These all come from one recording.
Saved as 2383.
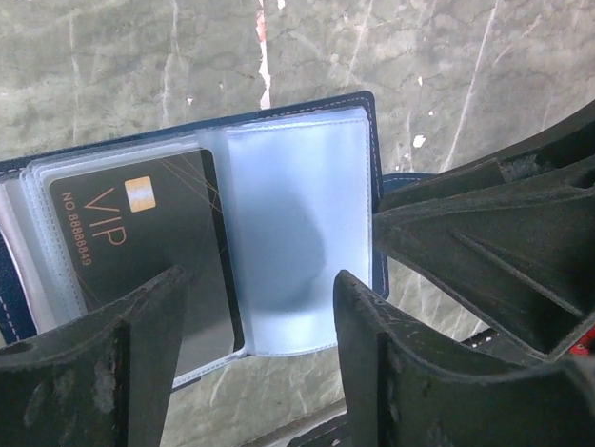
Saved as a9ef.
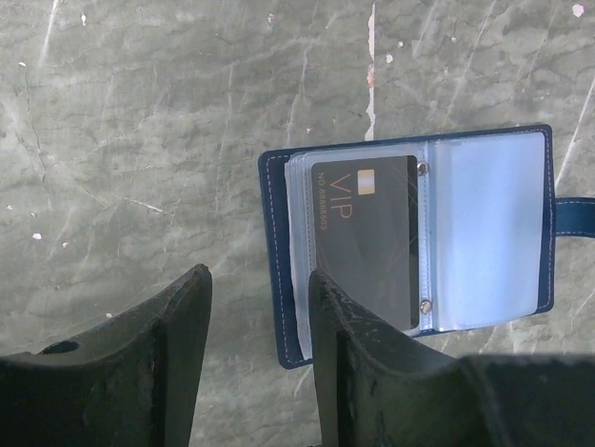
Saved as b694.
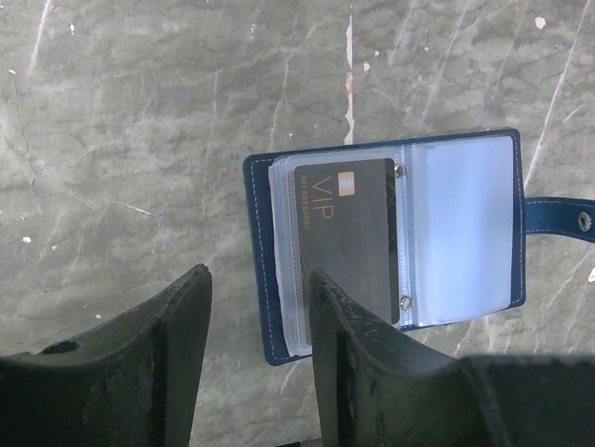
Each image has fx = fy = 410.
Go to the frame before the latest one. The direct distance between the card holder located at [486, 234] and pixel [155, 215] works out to 6.3 inches.
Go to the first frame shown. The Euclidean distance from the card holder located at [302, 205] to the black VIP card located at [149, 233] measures 2.2 inches.
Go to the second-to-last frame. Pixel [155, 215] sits 6.9 inches from the camera.
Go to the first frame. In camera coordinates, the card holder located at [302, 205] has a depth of 6.2 inches.
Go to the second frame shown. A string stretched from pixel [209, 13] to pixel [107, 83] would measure 2.0 inches.
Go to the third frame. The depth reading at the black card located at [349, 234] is 7.8 inches.
